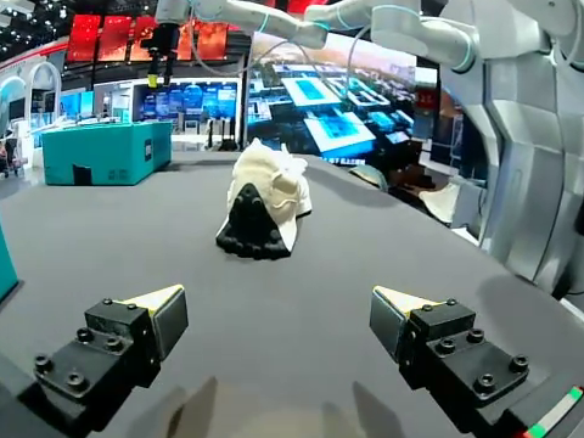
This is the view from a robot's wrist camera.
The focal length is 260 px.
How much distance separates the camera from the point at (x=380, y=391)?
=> 13.3 centimeters or so.
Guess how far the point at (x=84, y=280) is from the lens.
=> 19.4 centimeters, roughly.
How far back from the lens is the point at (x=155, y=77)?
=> Its depth is about 55.0 centimeters.
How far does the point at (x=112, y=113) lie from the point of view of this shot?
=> I'd estimate 440.3 centimeters.
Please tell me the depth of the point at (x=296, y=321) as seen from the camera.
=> Maybe 19.8 centimeters.
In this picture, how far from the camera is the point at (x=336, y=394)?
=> Approximately 13.3 centimeters.
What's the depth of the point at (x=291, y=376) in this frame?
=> The depth is 14.6 centimeters.
